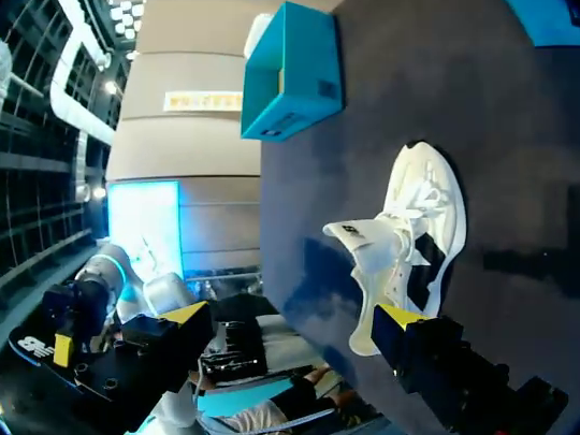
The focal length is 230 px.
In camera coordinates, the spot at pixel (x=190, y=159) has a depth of 1.81 meters.
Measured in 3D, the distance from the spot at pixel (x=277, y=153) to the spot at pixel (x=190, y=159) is 1.35 meters.
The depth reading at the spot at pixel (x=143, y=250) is 1.55 meters.
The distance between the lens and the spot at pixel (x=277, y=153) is 0.79 meters.
